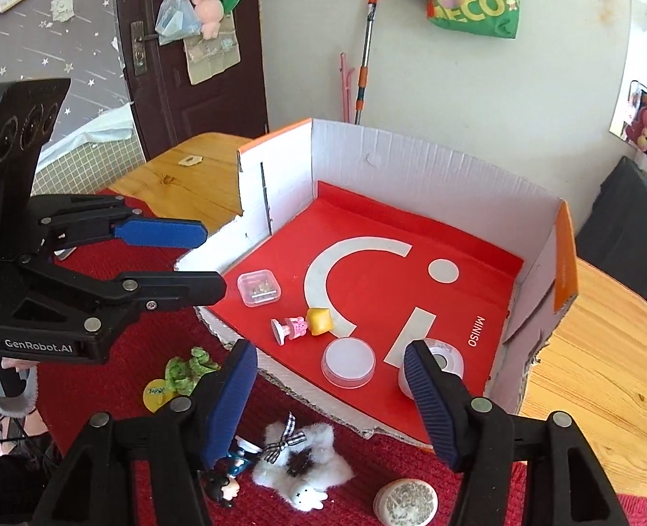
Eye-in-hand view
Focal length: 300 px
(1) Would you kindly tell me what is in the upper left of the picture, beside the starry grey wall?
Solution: A dark brown door
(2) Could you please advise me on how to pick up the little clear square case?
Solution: Grip it gently by its opposite sides so the clear plastic doesn't crack or slip.
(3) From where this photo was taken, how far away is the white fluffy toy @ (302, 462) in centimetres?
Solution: 15.6 centimetres
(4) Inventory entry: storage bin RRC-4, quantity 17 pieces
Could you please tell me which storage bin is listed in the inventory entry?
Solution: Bin RRC-4
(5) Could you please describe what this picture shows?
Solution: Black gripper fingers with blue pads reach over a table with a red cloth, where an open cardboard box with a red lining holds a few small items and some toys lie nearby.
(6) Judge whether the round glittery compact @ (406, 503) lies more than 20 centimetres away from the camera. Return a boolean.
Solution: false
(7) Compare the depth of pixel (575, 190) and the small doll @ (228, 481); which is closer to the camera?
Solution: the small doll @ (228, 481)
